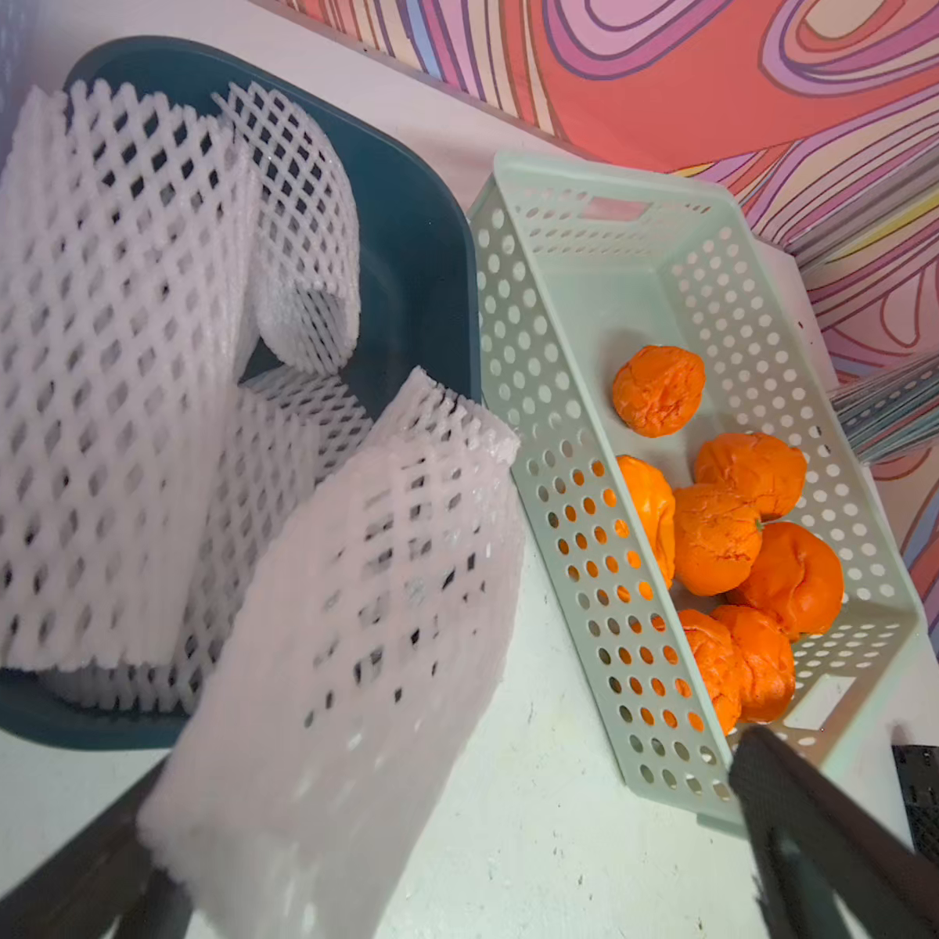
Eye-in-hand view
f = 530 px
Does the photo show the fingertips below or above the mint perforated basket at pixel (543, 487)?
Below

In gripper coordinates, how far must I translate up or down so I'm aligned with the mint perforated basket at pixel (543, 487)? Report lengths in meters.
Down by 0.055 meters

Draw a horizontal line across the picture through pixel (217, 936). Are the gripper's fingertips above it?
Yes

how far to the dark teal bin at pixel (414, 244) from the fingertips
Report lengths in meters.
0.253 meters

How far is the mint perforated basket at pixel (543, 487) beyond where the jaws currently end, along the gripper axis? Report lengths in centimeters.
19.2 centimeters

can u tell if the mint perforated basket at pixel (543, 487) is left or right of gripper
Right

